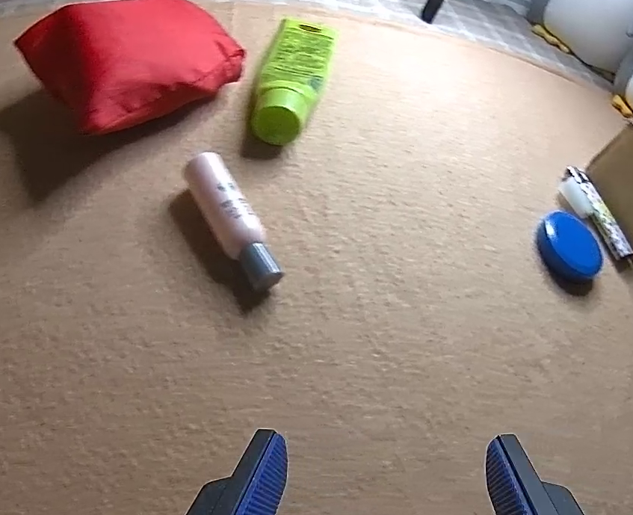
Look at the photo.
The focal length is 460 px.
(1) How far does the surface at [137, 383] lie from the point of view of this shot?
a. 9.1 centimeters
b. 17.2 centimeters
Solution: b. 17.2 centimeters
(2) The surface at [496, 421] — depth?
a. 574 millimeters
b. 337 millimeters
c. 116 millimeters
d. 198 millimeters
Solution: d. 198 millimeters
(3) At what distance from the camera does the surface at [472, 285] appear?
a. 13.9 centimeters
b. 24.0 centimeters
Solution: b. 24.0 centimeters
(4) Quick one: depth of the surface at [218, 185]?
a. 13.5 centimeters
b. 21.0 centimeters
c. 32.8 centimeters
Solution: b. 21.0 centimeters
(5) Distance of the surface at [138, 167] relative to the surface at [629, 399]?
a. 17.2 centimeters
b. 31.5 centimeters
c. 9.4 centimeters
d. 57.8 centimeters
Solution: b. 31.5 centimeters
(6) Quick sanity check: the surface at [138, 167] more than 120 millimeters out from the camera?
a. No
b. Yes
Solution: b. Yes
